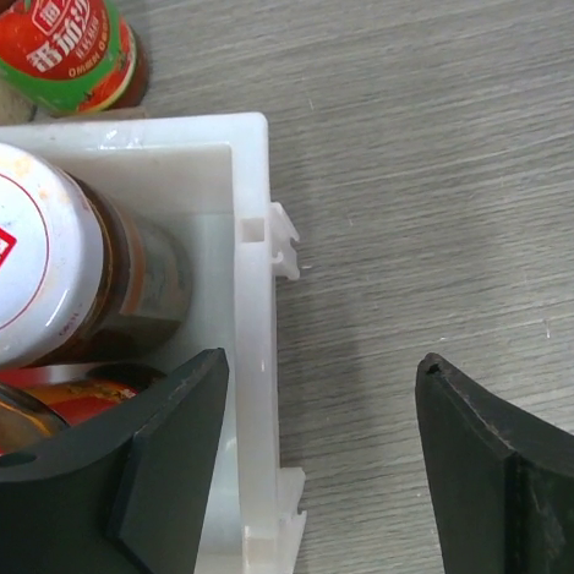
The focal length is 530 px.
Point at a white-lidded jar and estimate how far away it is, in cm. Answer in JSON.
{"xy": [15, 275], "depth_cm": 13.3}
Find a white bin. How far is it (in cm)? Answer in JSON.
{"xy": [180, 168], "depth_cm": 17.2}
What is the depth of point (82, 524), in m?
0.064
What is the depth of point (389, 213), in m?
0.227
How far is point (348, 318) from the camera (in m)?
0.225
